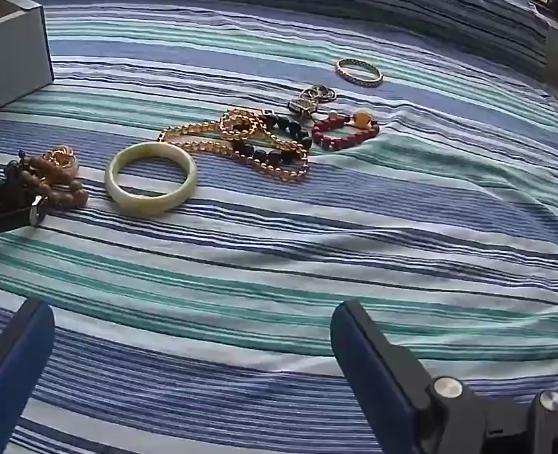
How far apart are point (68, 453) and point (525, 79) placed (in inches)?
33.70

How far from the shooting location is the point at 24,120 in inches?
13.63

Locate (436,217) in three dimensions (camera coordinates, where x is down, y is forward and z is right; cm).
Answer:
(-0.6, 35.3, 14.5)

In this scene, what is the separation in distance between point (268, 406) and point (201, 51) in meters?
0.429

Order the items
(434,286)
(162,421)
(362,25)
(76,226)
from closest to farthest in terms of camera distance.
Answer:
(162,421) < (76,226) < (434,286) < (362,25)

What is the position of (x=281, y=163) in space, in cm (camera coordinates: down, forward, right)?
(-5.7, 36.5, 0.3)

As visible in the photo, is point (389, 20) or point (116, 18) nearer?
point (116, 18)

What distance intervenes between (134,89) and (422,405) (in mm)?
424

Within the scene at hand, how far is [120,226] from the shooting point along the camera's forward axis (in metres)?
0.288

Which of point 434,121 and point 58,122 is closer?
point 58,122

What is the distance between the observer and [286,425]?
0.219m

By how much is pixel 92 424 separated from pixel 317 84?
41.3 centimetres

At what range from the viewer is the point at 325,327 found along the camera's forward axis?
266 mm

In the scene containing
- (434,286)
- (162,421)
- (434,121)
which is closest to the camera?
(162,421)

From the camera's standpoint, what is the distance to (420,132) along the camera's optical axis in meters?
0.432

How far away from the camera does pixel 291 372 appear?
0.241 meters

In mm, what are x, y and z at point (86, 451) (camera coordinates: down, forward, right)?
(129, 183, -99)

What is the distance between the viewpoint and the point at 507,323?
0.290m

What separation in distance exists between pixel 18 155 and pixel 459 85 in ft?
1.912

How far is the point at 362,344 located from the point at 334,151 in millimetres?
302

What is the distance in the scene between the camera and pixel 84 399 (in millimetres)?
202

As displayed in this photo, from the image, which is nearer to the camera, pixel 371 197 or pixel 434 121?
pixel 371 197

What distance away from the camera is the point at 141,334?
0.780 feet
